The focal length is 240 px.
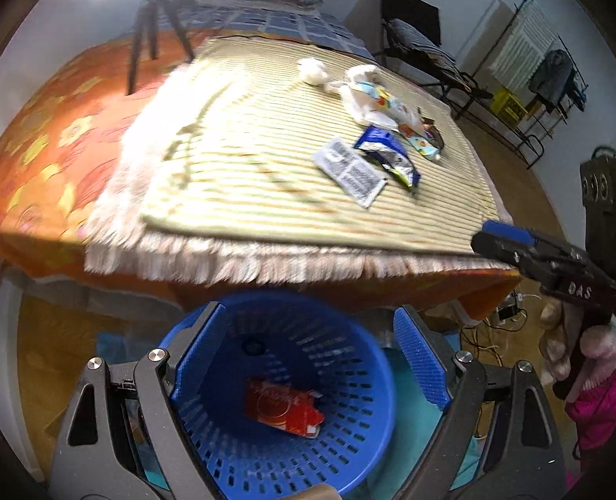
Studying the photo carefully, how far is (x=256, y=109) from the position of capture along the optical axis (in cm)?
25.3

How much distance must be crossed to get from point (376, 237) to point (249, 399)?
344mm

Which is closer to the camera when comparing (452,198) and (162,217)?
(162,217)

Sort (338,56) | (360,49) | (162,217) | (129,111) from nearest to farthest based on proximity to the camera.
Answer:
(162,217) → (129,111) → (338,56) → (360,49)

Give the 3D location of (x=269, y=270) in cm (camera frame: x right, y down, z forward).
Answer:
(-3.0, 1.6, 18.5)

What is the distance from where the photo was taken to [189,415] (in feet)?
0.767

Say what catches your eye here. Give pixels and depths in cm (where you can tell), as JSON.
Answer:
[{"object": "blue perforated basket", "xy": [346, 386], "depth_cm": 29.4}, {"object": "orange flowered cloth", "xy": [53, 152]}, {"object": "red wrapper", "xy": [284, 411], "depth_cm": 33.0}, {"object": "rack", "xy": [543, 125]}]

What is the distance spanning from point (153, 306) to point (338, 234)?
1.364 ft

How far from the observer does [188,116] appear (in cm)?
20.6

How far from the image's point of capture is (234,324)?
0.963 ft

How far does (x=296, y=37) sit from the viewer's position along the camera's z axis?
0.540 m

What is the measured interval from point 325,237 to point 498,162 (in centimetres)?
202.6

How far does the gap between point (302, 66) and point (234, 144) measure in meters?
0.186

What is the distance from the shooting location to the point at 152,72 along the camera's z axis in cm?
26.3

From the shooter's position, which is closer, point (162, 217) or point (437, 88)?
point (162, 217)

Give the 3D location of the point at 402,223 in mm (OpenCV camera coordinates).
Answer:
(101, -28, 243)

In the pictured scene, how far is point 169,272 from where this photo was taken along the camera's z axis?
166 millimetres

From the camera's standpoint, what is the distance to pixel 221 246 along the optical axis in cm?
18.0
